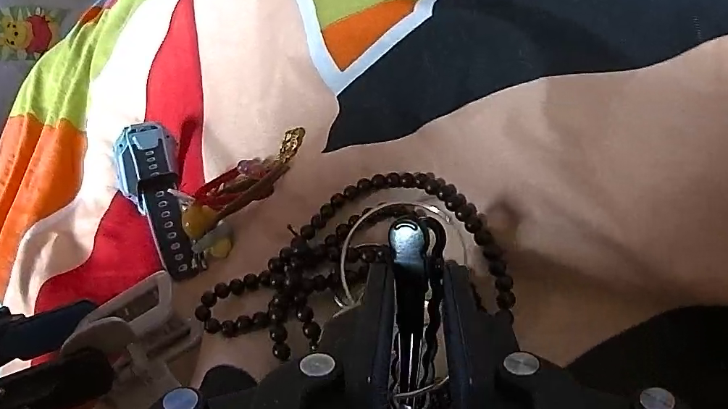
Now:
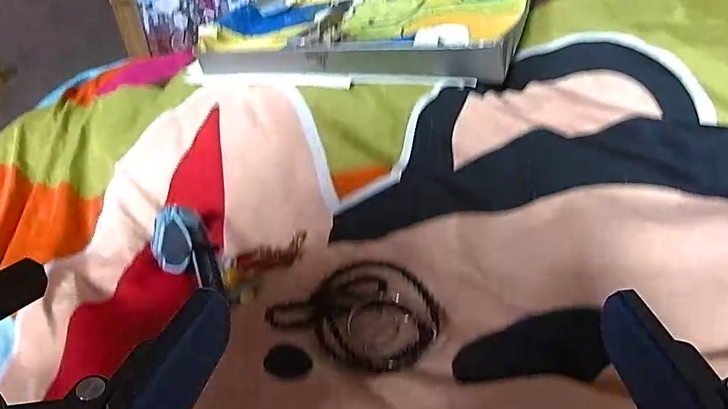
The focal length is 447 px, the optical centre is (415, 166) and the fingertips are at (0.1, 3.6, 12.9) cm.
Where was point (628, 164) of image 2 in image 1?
out of view
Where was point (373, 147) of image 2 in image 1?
out of view
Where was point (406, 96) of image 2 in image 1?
out of view
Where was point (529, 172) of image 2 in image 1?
out of view
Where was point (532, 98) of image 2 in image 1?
out of view
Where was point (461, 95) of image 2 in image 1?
out of view
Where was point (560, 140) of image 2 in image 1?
out of view
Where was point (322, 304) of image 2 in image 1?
[295, 277]
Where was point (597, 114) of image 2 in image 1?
out of view
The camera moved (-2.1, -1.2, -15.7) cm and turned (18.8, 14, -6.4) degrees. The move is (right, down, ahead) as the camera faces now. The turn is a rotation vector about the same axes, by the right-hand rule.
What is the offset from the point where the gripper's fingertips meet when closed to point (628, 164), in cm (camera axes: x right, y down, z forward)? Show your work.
Match in image 1: out of view, so can't triangulate
Depth by eye ≈ 28.2 cm
Right of the camera ≈ 14.6 cm
Down from the camera ≈ -0.1 cm
Offset = (right, down, depth) − fingertips = (14.6, -0.1, 28.2) − (0.1, 3.6, 12.9) = (14.5, -3.7, 15.3) cm
Between the fingers? no
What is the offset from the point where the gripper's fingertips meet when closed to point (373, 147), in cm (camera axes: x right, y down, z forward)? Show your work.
Match in image 1: out of view, so can't triangulate
Depth by eye ≈ 35.8 cm
Right of the camera = (x − centre x) × depth ÷ focal length = (373 − 415) × 35.8 ÷ 447 = -3.4 cm
Down from the camera = (y − centre y) × depth ÷ focal length = (147 − 166) × 35.8 ÷ 447 = -1.5 cm
Offset = (right, down, depth) − fingertips = (-3.4, -1.5, 35.8) − (0.1, 3.6, 12.9) = (-3.5, -5.1, 22.9) cm
Between the fingers? no
